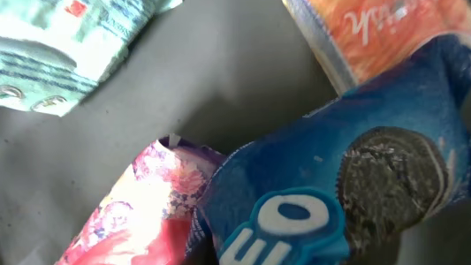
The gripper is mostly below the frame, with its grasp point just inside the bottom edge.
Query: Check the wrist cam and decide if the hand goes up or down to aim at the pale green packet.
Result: up
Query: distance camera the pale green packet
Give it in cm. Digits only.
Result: 9.4
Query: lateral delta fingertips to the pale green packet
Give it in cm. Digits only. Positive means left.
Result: 6.4
